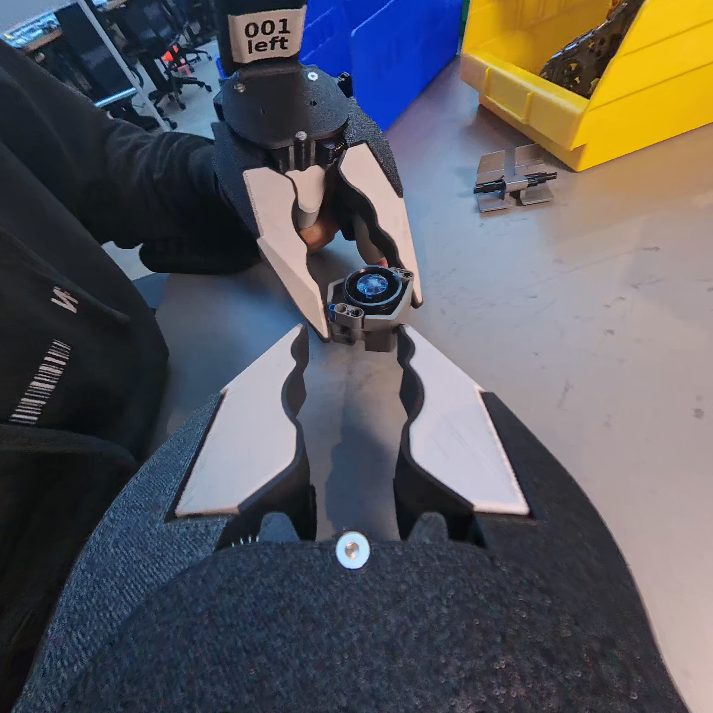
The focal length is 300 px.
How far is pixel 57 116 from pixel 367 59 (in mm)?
291

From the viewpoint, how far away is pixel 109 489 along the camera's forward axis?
18.8 centimetres

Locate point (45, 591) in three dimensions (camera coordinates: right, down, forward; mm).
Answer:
(-174, 132, 168)

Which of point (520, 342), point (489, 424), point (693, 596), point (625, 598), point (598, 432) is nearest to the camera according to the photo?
point (625, 598)

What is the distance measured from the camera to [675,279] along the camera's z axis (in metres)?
0.18

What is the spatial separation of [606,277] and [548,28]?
32.4 cm

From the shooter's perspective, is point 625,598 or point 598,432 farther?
point 598,432

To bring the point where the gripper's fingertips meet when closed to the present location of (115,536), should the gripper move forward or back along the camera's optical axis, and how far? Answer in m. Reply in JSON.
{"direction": "back", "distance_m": 0.096}

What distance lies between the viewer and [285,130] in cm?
16.8

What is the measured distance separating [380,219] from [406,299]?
0.180 ft

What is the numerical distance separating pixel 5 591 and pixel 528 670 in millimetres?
239

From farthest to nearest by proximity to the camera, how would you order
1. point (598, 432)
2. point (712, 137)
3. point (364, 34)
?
point (364, 34) > point (712, 137) > point (598, 432)

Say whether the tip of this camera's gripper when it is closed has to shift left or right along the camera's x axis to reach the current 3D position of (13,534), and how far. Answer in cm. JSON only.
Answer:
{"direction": "left", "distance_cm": 17.4}

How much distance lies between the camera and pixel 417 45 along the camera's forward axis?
1.181 feet

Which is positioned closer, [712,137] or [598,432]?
[598,432]

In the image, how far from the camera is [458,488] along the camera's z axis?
66mm

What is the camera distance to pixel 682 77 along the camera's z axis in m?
0.20

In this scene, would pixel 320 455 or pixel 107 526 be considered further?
pixel 320 455

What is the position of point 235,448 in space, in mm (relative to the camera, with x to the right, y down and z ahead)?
(-30, 23, 74)

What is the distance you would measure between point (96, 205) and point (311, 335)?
0.872 ft

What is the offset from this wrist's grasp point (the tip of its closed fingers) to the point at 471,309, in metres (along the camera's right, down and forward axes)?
(0.080, -0.019, 0.057)

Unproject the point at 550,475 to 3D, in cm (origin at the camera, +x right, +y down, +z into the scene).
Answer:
(4.5, 2.7, 6.8)

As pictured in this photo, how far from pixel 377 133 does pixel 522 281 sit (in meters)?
0.14

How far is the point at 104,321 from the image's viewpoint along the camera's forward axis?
216 mm

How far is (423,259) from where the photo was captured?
0.25 m

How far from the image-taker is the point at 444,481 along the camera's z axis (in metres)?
0.07

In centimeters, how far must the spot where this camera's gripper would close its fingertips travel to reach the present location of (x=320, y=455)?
8.2
